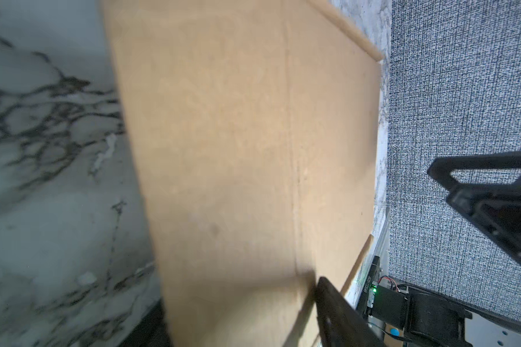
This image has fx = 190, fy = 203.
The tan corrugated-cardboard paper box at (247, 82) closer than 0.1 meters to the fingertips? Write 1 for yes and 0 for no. 1
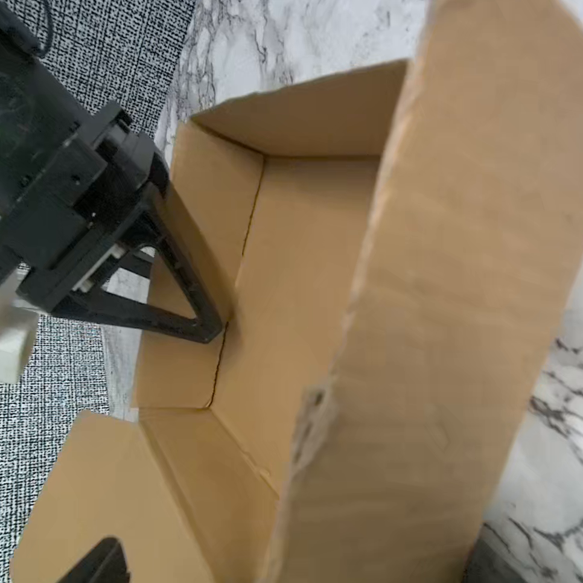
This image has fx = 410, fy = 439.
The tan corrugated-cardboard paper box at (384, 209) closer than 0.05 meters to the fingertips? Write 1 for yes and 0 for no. 0
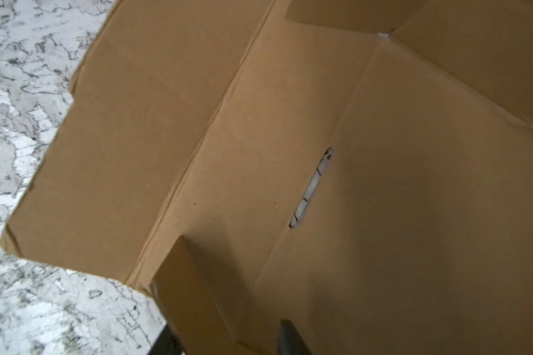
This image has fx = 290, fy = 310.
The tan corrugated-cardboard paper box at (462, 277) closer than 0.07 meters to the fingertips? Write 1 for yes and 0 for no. 0
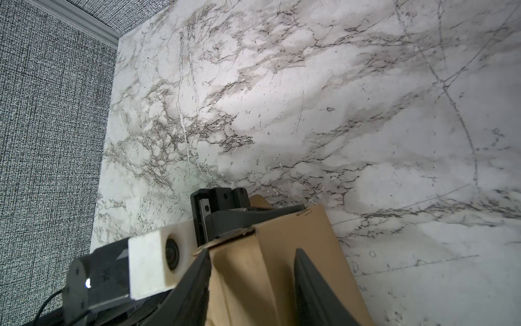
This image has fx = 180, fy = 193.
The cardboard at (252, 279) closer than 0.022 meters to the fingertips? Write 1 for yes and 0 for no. 1
